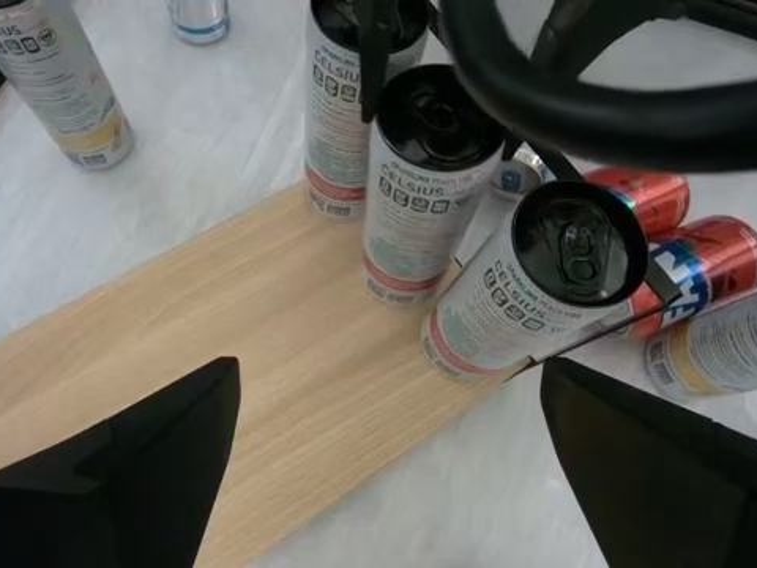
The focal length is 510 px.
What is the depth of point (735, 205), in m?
0.453
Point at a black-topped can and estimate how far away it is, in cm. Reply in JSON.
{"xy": [559, 267], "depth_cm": 19.5}
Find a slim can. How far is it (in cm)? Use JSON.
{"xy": [29, 32], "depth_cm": 28.5}
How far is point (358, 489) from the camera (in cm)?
34.5
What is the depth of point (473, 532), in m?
0.342
